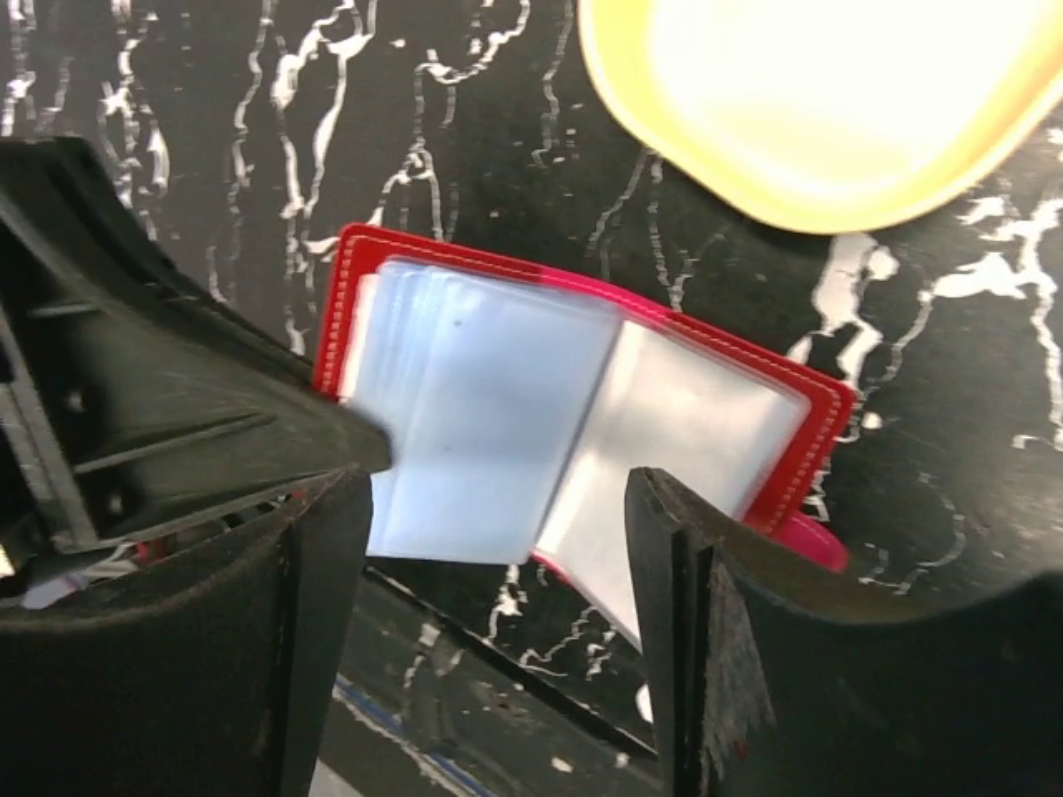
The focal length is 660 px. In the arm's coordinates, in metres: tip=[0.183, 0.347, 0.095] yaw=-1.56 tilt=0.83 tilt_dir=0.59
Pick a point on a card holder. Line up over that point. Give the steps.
Card holder: at (522, 382)
Where the gripper would land: (611, 418)
Offset right in the image ≈ -0.022 m
Offset up in the image ≈ 0.013 m
Image right, in the arm's axes = (cos(yaw), sin(yaw)) = (cos(-1.56), sin(-1.56)) = (0.011, -1.000)
Image up, in the arm's axes = (-sin(yaw), cos(yaw)) = (1.000, 0.011)
Move = offset right × image right + offset up × image up = -0.022 × (0.011, -1.000) + 0.013 × (1.000, 0.011) = (0.013, 0.022) m
New position = tip + move = (0.183, 0.347) + (0.013, 0.022) = (0.196, 0.369) m
Length of the move = √(0.013² + 0.022²) = 0.026 m
Lined up already (within 0.02 m)? 0.026 ≥ 0.02, so no
